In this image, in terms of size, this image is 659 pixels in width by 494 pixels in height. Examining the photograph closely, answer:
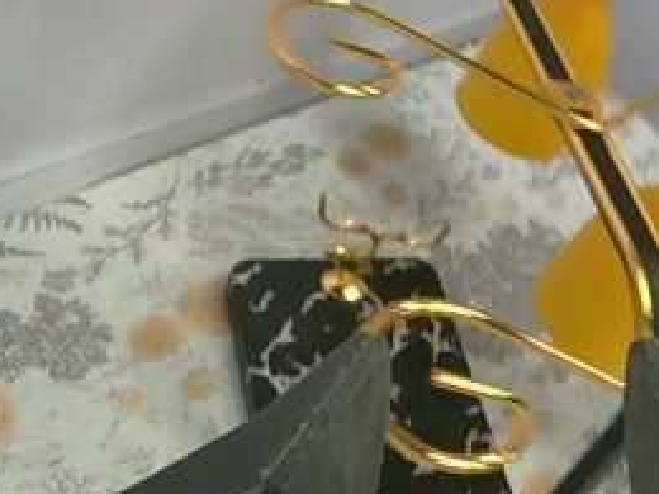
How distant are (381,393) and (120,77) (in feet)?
1.779

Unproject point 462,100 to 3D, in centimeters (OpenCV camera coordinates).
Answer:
(8.5, -9.4, 62.7)

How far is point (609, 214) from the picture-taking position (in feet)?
1.144

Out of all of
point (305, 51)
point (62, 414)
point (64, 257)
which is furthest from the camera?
point (305, 51)

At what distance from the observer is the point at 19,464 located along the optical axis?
534 mm

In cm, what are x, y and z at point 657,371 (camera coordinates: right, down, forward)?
(4.1, 1.6, 12.0)

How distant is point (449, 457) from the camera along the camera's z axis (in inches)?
22.08

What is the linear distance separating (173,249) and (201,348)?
74 millimetres

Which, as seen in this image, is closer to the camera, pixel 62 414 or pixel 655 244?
pixel 655 244

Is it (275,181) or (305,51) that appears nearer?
(275,181)

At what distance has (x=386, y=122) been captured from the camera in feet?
2.551

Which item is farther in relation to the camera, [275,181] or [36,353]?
[275,181]

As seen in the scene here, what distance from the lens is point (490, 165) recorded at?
78.1 centimetres

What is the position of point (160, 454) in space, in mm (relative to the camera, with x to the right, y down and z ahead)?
(-88, 112, 556)

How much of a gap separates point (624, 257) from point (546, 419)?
0.316 meters

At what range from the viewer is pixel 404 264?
666 mm

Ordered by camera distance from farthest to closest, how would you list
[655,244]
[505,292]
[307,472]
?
[505,292], [655,244], [307,472]

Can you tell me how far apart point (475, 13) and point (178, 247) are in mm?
417

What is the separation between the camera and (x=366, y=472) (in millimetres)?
134

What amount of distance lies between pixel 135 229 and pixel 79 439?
0.149m

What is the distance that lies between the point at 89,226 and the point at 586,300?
12.31 inches

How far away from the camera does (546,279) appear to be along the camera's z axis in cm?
52.6

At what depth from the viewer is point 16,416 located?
549 millimetres
